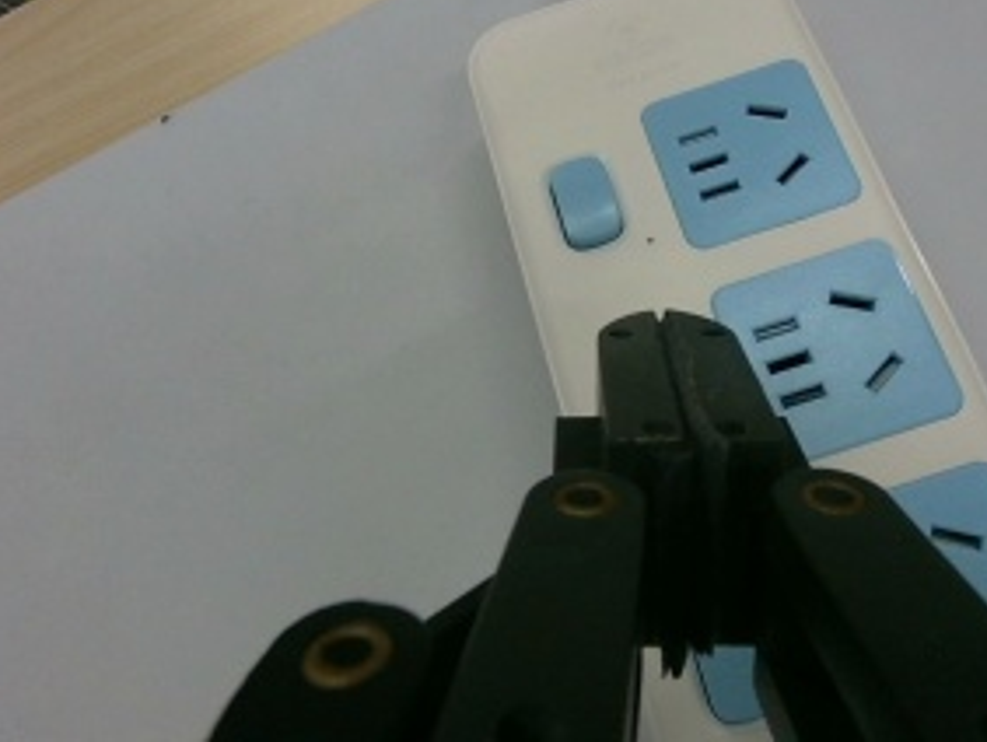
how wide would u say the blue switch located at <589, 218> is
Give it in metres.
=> 0.011
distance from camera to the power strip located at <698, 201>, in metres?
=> 0.144
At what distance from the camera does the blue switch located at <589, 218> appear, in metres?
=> 0.144
